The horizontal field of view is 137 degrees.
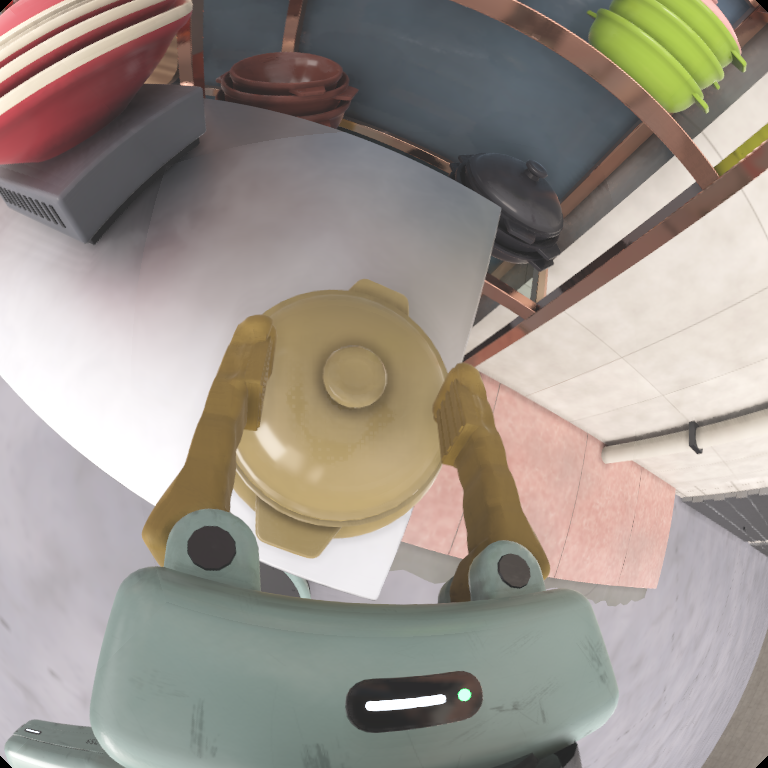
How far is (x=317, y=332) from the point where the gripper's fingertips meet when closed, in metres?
0.05

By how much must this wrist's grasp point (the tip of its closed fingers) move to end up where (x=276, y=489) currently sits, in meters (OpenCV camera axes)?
(-0.049, 0.063, 0.027)

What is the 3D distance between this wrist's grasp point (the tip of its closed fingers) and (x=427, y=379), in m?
0.06

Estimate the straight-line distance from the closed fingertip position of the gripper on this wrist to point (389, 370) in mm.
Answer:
42

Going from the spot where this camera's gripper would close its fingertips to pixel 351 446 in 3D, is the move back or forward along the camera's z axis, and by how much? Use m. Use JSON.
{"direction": "forward", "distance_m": 0.025}

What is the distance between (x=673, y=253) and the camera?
465mm

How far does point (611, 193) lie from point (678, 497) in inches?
98.81

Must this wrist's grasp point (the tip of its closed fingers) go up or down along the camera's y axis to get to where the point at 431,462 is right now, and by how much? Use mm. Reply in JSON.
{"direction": "down", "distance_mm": 54}

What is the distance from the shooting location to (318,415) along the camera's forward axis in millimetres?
158

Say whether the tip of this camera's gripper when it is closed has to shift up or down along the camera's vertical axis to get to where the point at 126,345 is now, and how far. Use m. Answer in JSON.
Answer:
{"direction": "up", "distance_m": 0.028}

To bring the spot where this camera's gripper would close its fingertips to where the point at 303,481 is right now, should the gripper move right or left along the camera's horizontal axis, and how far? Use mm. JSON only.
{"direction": "left", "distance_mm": 32}

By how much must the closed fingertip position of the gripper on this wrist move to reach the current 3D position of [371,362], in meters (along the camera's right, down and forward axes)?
(0.004, -0.004, 0.019)

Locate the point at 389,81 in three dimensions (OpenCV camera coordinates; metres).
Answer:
(0.013, -0.707, 0.518)

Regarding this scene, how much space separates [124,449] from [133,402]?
0.04 m

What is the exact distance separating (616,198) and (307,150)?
59.9cm

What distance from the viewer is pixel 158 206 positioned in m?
0.26

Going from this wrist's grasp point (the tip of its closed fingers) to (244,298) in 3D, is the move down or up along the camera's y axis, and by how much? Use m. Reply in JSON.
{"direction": "up", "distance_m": 0.071}

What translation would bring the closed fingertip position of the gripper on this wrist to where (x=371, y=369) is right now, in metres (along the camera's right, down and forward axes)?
(0.004, -0.001, 0.019)

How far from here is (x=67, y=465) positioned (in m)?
0.79

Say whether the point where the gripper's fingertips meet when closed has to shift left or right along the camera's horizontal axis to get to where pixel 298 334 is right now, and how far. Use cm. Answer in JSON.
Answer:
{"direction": "left", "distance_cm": 3.7}
